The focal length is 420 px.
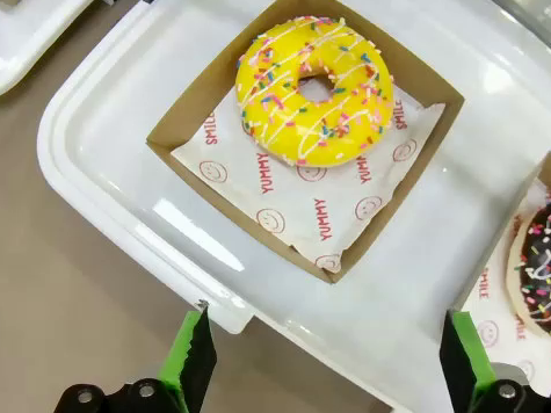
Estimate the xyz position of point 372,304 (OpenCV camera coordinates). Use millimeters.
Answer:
(57, 58, 240)

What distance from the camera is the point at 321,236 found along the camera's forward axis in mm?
243

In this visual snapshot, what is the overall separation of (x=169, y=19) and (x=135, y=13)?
2.4cm

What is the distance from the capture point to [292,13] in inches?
9.78

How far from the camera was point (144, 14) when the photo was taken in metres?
0.24

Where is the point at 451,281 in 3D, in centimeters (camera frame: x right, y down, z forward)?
(11.0, 4.7, 24.5)

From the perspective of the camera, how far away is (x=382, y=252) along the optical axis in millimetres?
247

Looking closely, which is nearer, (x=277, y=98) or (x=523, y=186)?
(x=277, y=98)

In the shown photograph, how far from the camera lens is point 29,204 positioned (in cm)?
25.0

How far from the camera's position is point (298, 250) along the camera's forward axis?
236mm

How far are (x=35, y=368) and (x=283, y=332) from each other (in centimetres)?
16.9

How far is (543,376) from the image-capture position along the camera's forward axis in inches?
9.29

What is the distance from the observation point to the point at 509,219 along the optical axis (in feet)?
0.77

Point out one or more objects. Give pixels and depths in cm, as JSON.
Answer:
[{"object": "yellow sprinkled donut", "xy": [316, 88], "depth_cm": 25.1}]

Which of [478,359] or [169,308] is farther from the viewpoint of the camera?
[169,308]

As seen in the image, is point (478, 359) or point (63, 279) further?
point (63, 279)

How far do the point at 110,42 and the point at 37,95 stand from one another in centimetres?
7.2

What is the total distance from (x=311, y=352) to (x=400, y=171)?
0.12 m
